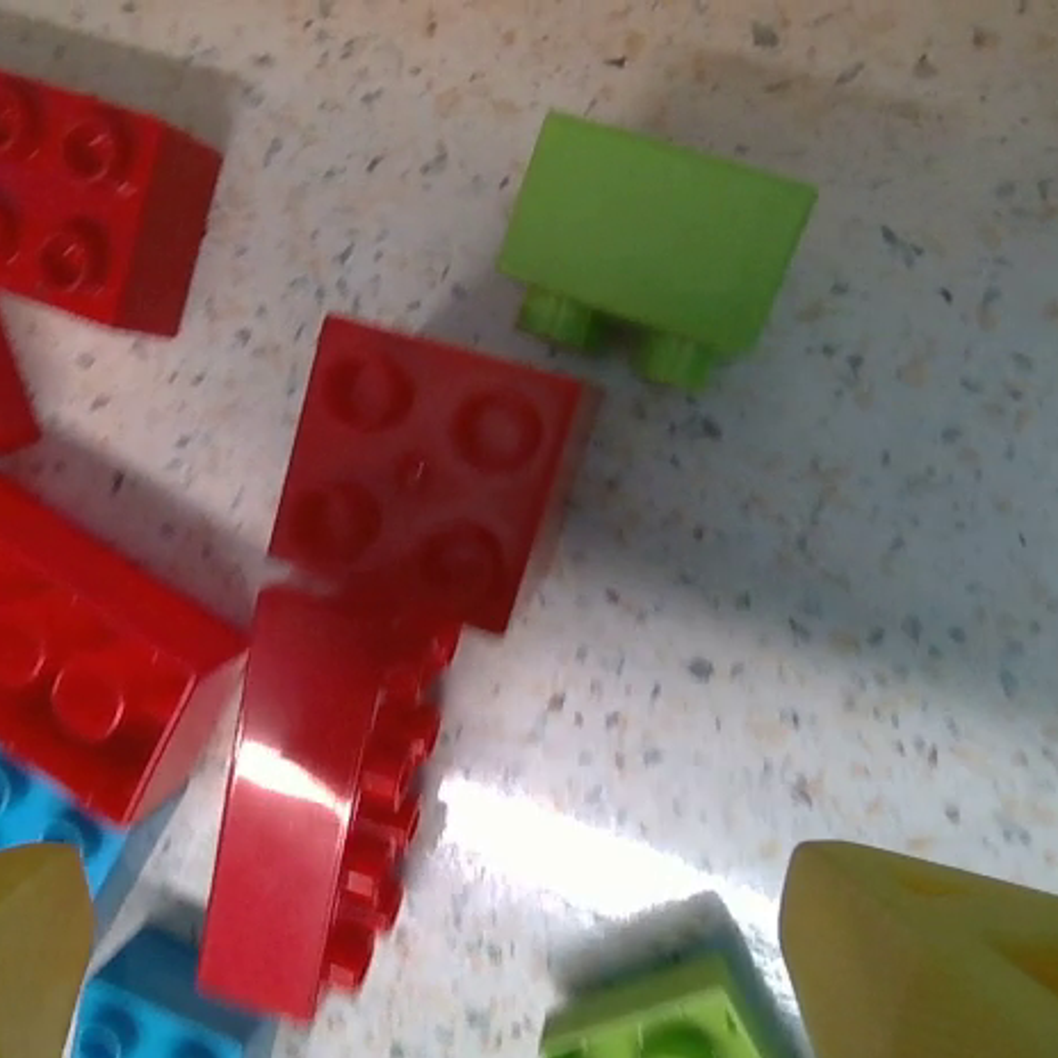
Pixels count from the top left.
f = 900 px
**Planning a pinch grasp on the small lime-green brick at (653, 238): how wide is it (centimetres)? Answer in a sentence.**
The real-world width of the small lime-green brick at (653, 238) is close to 2.0 cm.

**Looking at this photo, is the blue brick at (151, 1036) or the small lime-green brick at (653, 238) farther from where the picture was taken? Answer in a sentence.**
Between the blue brick at (151, 1036) and the small lime-green brick at (653, 238), the more distant from the lens is the blue brick.

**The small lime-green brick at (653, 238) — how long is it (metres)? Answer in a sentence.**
Along its longest axis, the small lime-green brick at (653, 238) measures 0.031 m.

